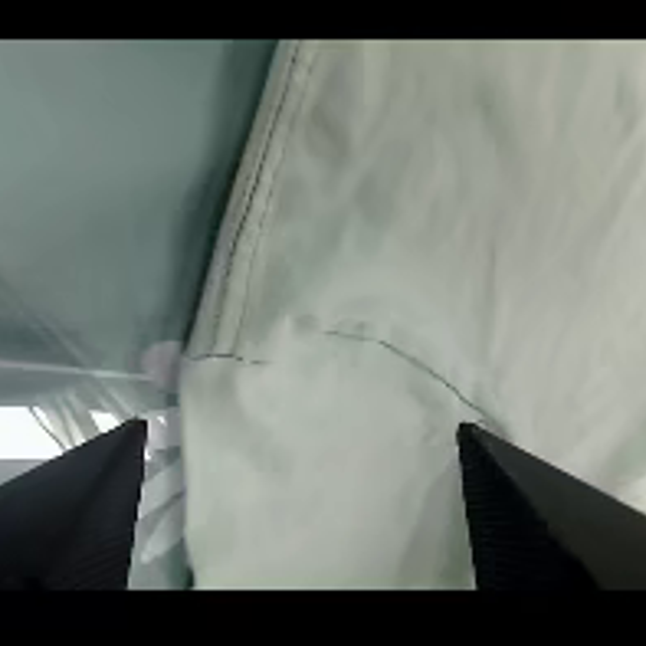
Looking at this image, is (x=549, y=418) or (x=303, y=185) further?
(x=549, y=418)

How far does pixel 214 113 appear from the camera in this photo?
16.1 centimetres

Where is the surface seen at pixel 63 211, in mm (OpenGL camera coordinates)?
(-48, 21, -147)

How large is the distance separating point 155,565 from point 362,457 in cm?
8.6

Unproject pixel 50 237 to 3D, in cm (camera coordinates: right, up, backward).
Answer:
(-5.1, 1.6, -14.8)

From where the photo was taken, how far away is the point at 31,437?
168mm

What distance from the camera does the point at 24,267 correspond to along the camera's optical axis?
147 mm

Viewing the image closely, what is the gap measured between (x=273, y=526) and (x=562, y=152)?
0.16m

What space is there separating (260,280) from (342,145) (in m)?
0.04

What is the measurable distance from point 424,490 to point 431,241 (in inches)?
5.26

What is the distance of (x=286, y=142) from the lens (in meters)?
0.18

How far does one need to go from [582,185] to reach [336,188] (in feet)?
0.45

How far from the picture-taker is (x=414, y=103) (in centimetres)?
20.4

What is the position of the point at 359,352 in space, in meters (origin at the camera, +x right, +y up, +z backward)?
(0.011, -0.009, -0.245)

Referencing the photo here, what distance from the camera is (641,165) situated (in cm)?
32.5

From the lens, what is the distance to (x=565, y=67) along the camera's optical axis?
0.25 m

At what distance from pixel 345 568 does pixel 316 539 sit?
1.52 inches

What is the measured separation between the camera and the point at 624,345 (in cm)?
42.8

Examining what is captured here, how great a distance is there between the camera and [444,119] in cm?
21.7

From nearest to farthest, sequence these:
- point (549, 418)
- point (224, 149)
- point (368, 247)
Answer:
point (224, 149), point (368, 247), point (549, 418)

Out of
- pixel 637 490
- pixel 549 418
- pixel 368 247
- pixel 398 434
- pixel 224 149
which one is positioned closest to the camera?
pixel 224 149

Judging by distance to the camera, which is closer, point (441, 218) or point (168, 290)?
point (168, 290)

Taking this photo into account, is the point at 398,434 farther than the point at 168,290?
Yes
